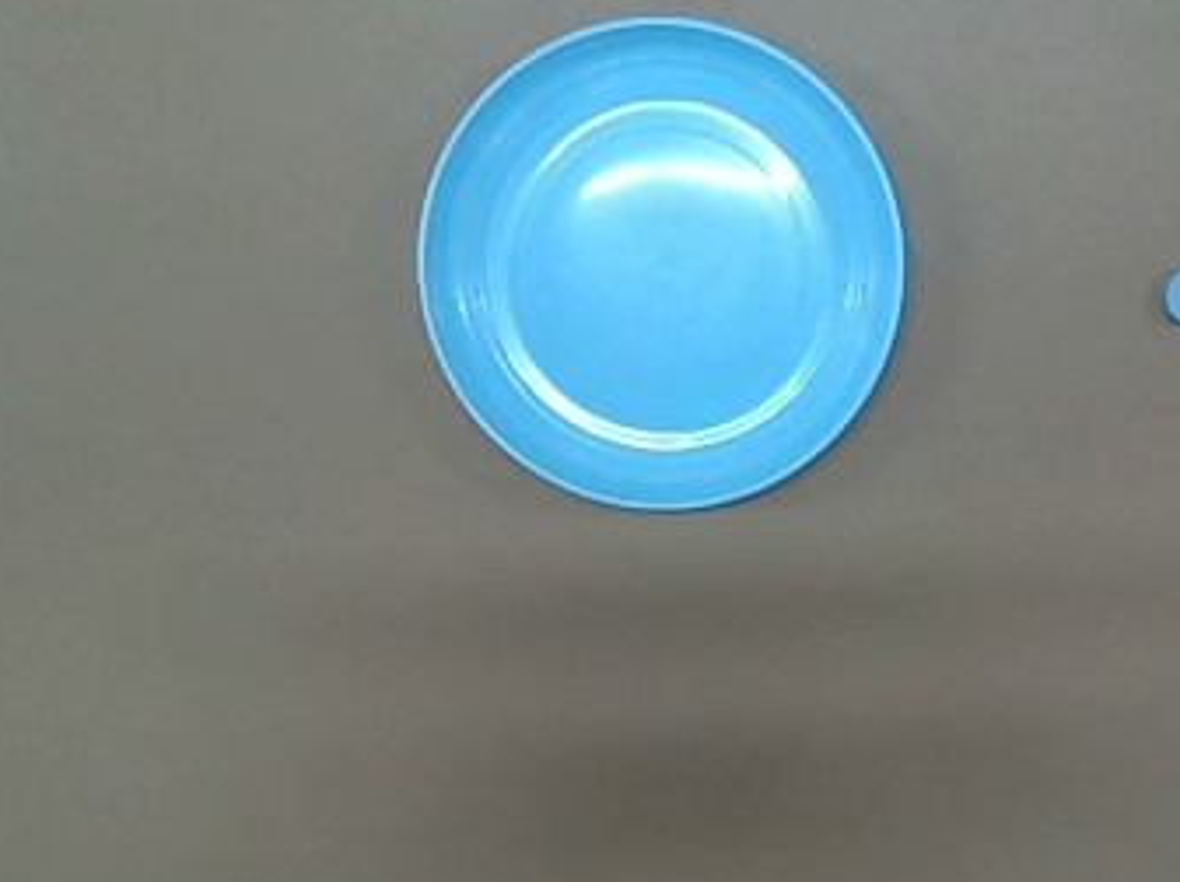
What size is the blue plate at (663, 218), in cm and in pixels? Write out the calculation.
Actual size: about 19.9 cm
Opposite edges: (660, 19), (660, 509)
Apparent size = 509 - 19 = 490 px
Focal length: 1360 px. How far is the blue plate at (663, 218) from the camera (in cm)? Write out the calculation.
Distance from the camera = focal length * actual size / apparent size = 1360 * 19.9 / 490 = 55.2 cm
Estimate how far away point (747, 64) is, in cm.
54.5
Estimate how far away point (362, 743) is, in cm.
61.0
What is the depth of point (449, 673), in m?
0.60
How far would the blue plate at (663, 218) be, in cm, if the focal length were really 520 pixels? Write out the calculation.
Distance from the camera = focal length * actual size / apparent size = 520 * 19.9 / 490 = 21.1 cm
